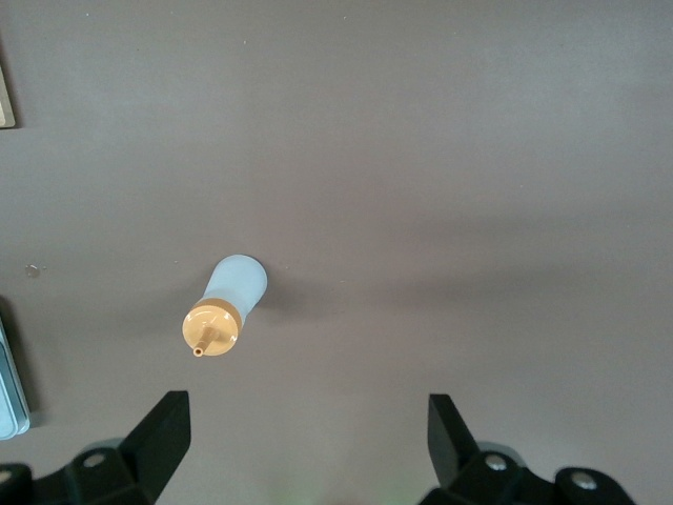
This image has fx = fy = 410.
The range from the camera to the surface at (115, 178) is 50.0 centimetres.
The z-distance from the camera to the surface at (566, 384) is 60.3 centimetres.
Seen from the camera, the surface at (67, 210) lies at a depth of 50.7 centimetres.
